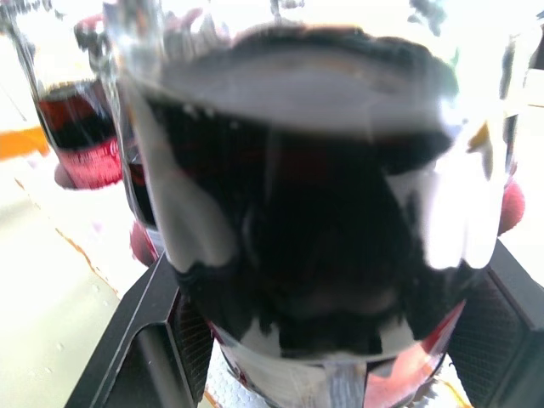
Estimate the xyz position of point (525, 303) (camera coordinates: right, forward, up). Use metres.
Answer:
(0.044, 0.057, -0.017)

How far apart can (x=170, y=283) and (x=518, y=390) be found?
6.6 cm

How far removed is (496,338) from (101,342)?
7.1cm

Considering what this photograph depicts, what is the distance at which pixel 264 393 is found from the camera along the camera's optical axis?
0.07 metres

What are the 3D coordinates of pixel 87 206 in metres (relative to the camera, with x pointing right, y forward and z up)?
(-0.089, 0.163, -0.002)

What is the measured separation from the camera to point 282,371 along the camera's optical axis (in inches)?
2.37

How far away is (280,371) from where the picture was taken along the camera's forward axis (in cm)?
6.0

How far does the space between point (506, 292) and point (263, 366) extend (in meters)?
0.05

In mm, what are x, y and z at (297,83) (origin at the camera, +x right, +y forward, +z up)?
(4, 51, 18)

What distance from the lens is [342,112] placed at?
4.9 cm

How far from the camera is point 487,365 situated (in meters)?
0.06

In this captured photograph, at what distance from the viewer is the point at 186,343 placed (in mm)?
65

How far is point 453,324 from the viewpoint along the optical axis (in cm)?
6.5

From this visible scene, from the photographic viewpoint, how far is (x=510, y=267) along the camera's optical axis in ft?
0.21

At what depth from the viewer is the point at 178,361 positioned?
2.50 inches
